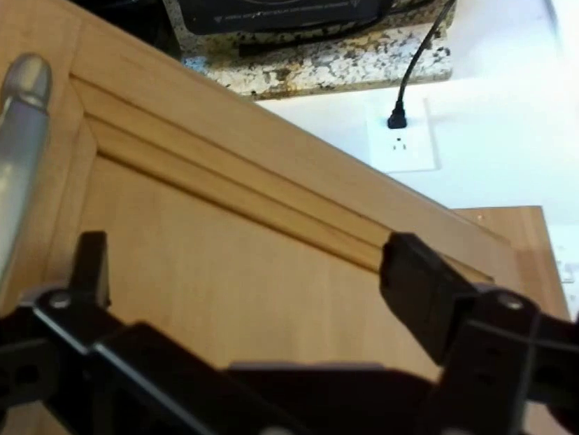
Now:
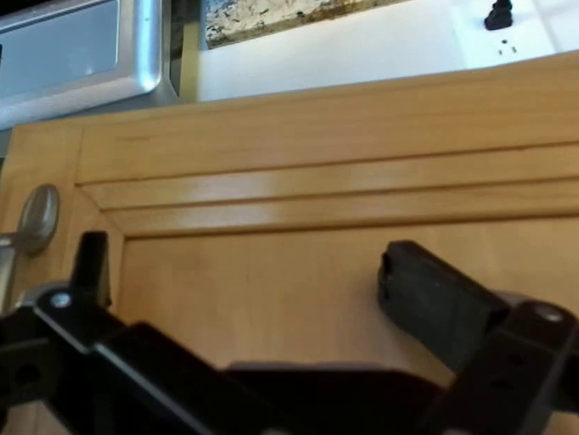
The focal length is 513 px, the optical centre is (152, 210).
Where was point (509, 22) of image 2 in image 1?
[404, 124]
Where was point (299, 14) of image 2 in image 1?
[253, 93]
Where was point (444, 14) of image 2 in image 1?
[360, 109]
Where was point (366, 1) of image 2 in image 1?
[304, 89]
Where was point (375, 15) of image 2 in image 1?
[311, 101]
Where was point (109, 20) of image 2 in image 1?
hidden
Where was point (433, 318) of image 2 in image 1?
on the gripper
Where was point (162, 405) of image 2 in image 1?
on the gripper
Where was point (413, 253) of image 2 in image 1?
on the gripper
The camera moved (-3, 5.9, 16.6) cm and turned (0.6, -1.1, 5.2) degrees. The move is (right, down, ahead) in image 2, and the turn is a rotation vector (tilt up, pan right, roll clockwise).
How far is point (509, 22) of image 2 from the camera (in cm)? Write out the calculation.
Same point in image 1: (404, 124)
Lens distortion: small
Without the rotation = (404, 124) rotated by (-0.6, 1.1, -5.2) degrees = (407, 106)
Disparity in x = 407 - 509 = -102 px
Pixels from centre = 407 - 152 = 255 px
Depth = (focal length · move right - pixels from centre · move ahead) / disparity = (513 · (-3) - 255 · 16.6) / (-102) = (-1539 - 4233) / (-102) = -5772 / (-102) = 56.6 cm
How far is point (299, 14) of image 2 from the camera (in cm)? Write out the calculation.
Same point in image 1: (253, 93)
Lens distortion: small
Without the rotation = (253, 93) rotated by (-0.6, 1.1, -5.2) degrees = (252, 89)
Disparity in y = 89 - 14 = 75 px
Pixels from centre = 89 - 210 = -121 px
Depth = (focal length · move down - pixels from centre · move ahead) / disparity = (513 · 5.9 - (-121) · 16.6) / 75 = (3026.7 - (-2008.6)) / 75 = 5035.3 / 75 = 67.1 cm
